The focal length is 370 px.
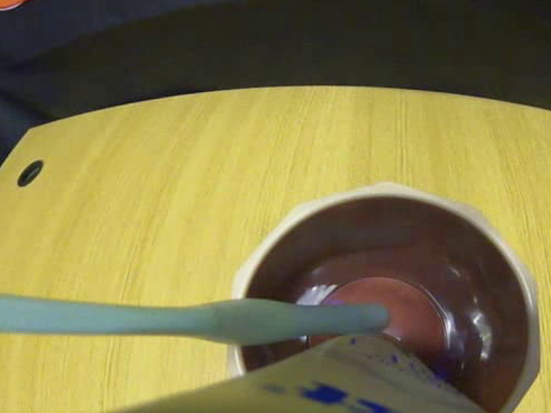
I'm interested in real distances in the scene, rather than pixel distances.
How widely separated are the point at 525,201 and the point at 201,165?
250mm

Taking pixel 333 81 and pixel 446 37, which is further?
pixel 333 81

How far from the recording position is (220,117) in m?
0.330

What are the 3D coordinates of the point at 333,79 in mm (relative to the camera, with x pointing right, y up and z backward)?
(46, 140, -325)

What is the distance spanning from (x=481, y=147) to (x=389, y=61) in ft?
0.412

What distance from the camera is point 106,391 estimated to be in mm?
185

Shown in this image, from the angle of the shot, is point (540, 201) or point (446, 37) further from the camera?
point (446, 37)

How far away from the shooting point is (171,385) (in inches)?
7.05

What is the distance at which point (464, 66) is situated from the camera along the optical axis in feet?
0.907

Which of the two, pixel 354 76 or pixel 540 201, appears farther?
pixel 354 76

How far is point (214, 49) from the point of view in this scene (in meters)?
0.325

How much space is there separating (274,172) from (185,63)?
0.625 ft

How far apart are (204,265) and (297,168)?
103 millimetres

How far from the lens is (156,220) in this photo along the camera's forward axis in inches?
10.55

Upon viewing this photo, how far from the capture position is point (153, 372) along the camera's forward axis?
18.6 centimetres

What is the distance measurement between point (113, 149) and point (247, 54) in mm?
164

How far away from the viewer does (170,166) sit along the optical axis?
0.302 metres

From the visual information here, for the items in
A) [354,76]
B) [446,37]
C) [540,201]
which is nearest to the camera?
[540,201]

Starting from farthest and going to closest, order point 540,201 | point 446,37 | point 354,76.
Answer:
point 354,76, point 446,37, point 540,201

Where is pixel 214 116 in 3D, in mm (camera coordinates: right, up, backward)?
(-62, 98, -334)

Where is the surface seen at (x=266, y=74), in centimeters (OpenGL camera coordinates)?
(-1.8, 14.9, -33.9)

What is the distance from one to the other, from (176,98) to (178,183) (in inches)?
5.84

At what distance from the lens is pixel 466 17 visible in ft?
0.781
